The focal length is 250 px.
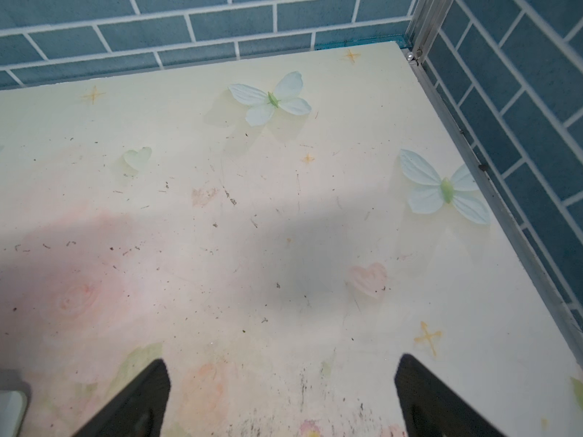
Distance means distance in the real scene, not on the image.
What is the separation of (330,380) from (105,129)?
0.381 metres

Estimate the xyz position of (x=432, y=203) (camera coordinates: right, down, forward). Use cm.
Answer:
(15.6, -1.6, 28.5)

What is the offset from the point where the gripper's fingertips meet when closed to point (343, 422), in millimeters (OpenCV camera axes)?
(46, 98, 100)

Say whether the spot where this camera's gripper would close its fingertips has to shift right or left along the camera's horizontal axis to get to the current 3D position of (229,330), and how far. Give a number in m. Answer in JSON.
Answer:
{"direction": "left", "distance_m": 0.050}

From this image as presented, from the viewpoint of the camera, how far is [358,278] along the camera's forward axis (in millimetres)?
243

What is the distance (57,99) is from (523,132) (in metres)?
0.603

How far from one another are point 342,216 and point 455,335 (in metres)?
0.143

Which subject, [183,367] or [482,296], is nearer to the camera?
[183,367]

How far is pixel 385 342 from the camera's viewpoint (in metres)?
0.220

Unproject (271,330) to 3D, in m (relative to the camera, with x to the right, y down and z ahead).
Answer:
(-0.019, 0.095, 0.218)

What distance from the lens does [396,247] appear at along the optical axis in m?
0.260

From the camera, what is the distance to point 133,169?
0.948 ft

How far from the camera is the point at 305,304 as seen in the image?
230mm

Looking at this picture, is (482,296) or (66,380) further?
(482,296)

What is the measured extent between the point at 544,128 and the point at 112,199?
482 mm

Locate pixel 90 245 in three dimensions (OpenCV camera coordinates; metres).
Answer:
(-0.211, 0.027, 0.246)

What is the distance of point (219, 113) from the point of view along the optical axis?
334 millimetres

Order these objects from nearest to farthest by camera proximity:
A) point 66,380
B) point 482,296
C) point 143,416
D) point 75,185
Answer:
point 143,416
point 66,380
point 482,296
point 75,185

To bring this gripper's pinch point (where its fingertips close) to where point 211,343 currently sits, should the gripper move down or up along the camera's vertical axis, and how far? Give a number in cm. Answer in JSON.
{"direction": "down", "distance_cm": 4.9}

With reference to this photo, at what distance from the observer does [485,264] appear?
0.257 metres

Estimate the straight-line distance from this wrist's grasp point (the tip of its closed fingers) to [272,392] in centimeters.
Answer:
13.3

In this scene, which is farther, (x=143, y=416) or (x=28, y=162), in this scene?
(x=28, y=162)

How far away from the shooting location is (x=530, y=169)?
12.09 inches

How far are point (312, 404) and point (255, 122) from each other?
0.979 feet

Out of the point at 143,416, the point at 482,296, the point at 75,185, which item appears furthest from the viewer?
the point at 75,185

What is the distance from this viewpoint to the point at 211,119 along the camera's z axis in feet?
1.078

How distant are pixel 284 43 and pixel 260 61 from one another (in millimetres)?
60
